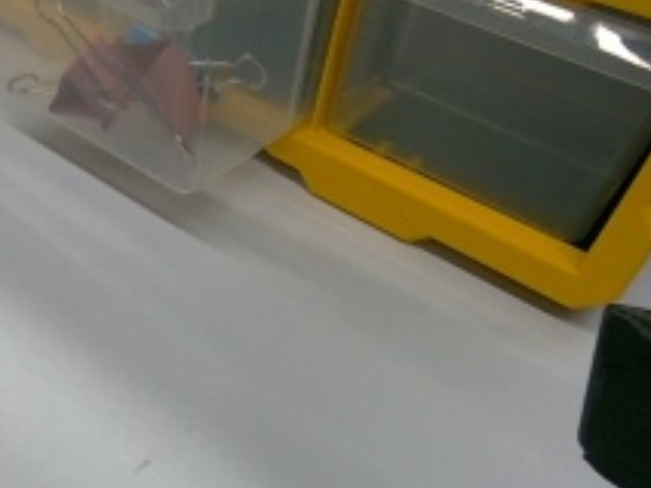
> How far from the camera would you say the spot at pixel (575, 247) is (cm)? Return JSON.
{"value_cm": 26.9}
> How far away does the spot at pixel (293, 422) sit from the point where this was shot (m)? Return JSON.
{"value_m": 0.208}
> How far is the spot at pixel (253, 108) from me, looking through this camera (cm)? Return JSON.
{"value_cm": 25.8}
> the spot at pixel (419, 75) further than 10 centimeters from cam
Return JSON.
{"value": true}
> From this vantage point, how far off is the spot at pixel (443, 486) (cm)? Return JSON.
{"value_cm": 20.3}
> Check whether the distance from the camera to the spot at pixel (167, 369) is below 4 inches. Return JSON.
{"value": false}
